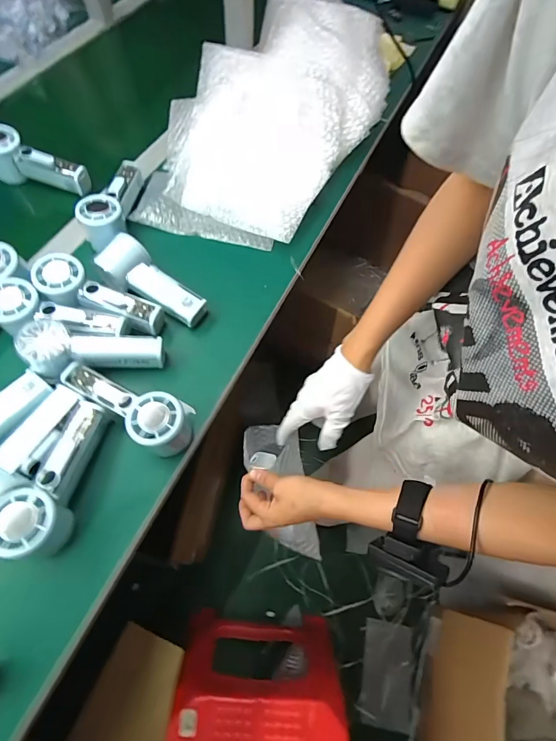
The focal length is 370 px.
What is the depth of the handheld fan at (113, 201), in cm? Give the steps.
Opposite edges: (84, 232), (143, 179)
Real size ~ 11.4 cm
Size in the image = sqrt((143 - 84)**2 + (232 - 179)**2) = 79 px
Depth = focal length * real size / size in the image = 370 * 11.4 / 79 = 53.4 cm
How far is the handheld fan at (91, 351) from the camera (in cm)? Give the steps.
Opposite edges: (14, 342), (163, 366)
Real size ~ 17.9 cm
Size in the image = sqrt((163 - 14)**2 + (366 - 342)**2) = 151 px
Depth = focal length * real size / size in the image = 370 * 17.9 / 151 = 43.9 cm
